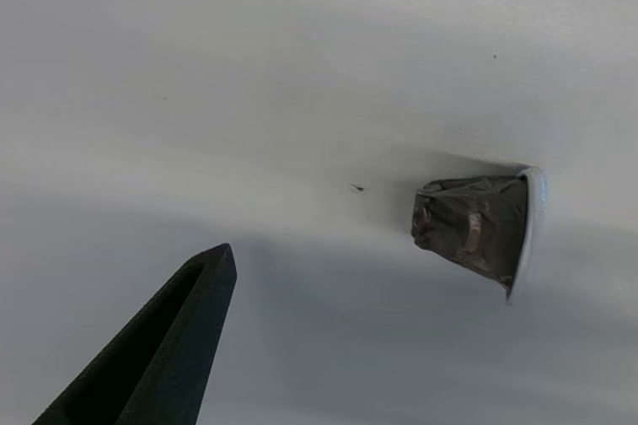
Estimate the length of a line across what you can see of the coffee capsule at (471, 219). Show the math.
Physical size: about 2.6 cm
Edge pixels: (415, 202), (535, 239)
Size in the image = sqrt((535 - 415)^2 + (239 - 202)^2) = 126 px
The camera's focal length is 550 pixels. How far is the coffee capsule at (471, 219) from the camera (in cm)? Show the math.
Distance from the camera = focal length * physical size / size in the image = 550 * 2.6 / 126 = 11.3 cm
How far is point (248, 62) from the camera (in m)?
0.118
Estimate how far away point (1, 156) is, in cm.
12.9
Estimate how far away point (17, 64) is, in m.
0.119
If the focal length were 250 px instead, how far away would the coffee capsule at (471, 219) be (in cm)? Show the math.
Distance from the camera = focal length * physical size / size in the image = 250 * 2.6 / 126 = 5.2 cm
